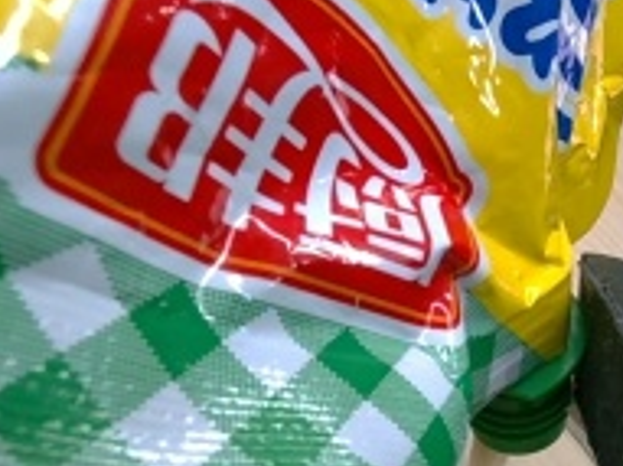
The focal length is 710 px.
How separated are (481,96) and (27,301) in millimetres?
47

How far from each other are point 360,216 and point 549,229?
1.15 inches

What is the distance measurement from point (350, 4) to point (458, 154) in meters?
0.019

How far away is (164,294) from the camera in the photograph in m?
0.059

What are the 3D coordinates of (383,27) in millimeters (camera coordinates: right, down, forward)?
(7, -20, 69)

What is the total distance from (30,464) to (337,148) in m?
0.035

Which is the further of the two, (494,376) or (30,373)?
(494,376)

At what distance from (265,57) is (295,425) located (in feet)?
0.103

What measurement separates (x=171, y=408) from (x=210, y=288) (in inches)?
0.40

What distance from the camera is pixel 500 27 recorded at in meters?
0.075

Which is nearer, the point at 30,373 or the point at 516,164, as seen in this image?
the point at 30,373

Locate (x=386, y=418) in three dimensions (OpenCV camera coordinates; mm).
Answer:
(7, 17, 65)

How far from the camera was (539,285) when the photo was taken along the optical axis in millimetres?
82

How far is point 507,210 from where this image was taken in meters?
0.079

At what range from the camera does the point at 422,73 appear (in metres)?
0.072

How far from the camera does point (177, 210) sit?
6.0 centimetres

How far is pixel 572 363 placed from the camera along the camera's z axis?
9.1cm

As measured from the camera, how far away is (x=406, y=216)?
0.229 ft

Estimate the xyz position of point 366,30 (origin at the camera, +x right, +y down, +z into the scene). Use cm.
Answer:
(0.5, -1.9, 6.8)

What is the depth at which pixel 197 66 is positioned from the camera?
0.194ft
